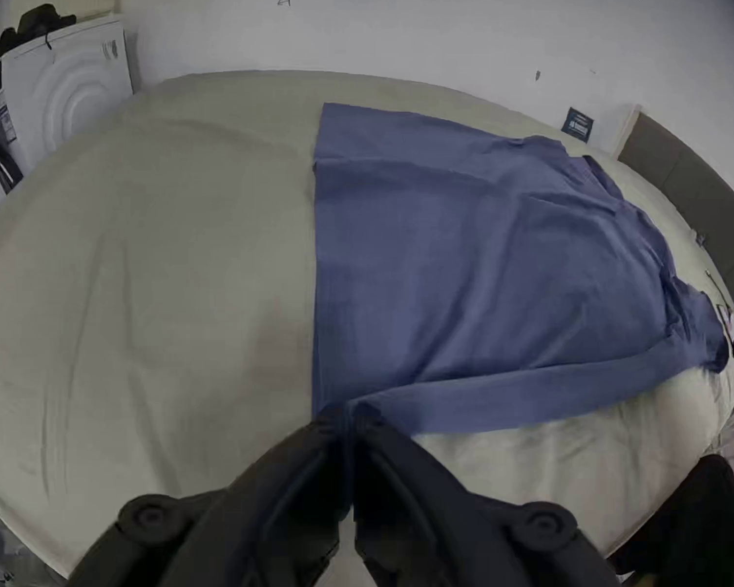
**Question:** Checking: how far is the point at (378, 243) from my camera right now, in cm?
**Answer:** 20.4 centimetres

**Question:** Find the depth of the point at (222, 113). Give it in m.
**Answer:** 0.347 metres

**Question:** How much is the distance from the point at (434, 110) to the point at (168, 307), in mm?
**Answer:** 585 millimetres

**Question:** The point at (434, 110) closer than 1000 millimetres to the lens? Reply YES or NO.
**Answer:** YES

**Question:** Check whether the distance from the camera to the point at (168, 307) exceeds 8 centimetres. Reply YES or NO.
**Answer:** YES

